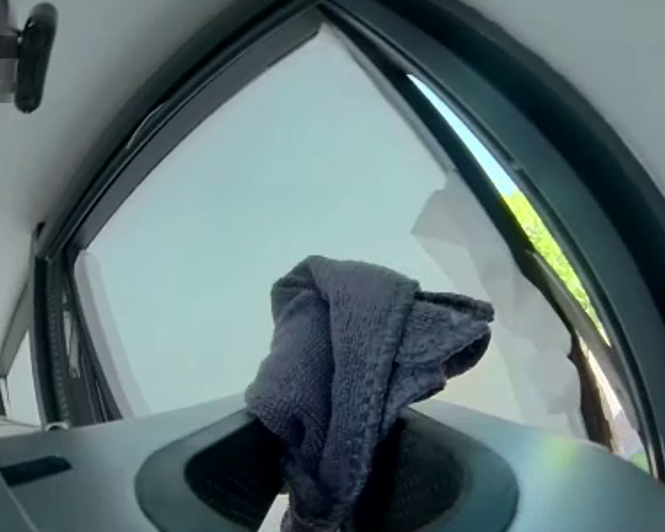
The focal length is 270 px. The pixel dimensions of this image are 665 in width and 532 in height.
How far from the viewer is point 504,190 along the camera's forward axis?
0.246 metres

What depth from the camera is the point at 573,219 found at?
142 millimetres

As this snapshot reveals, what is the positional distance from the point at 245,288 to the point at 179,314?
0.153m

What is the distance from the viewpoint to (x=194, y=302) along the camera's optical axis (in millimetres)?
439

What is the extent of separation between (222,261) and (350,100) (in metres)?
0.326

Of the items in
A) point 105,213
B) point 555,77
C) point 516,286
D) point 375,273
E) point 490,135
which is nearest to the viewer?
point 375,273

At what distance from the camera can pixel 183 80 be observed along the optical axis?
0.334 metres

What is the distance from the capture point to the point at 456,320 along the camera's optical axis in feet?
0.264

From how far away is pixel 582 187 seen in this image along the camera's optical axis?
135 mm

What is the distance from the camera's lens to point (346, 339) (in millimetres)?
82

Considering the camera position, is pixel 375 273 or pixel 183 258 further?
pixel 183 258

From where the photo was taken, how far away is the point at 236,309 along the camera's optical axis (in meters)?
0.415

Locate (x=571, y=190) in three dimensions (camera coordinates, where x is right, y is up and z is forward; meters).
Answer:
(0.161, 0.051, 0.140)

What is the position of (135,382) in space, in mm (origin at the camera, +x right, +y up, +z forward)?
(-412, -244, 465)

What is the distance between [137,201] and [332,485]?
62.9 cm

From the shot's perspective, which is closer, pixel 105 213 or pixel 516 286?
pixel 516 286

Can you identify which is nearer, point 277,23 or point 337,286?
point 337,286

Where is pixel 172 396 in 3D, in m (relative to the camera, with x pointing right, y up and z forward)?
(-0.303, -0.248, 0.439)

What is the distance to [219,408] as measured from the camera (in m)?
0.074

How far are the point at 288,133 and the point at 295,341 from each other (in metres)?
0.393

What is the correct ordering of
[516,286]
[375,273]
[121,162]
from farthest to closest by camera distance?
[121,162] > [516,286] > [375,273]

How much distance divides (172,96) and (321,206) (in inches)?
11.85

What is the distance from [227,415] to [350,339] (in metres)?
0.044
